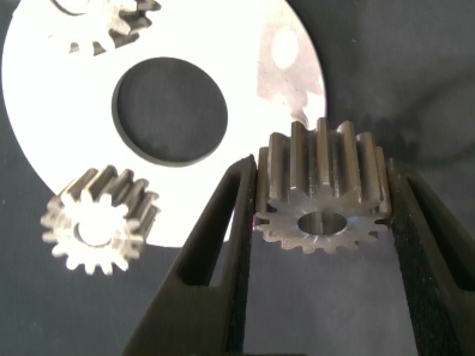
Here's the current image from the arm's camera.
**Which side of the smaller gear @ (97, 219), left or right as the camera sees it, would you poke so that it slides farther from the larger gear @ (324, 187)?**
right

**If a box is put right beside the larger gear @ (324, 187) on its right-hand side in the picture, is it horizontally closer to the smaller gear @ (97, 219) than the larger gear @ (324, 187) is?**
no

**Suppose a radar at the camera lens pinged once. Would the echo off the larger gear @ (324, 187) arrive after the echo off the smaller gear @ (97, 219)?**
no

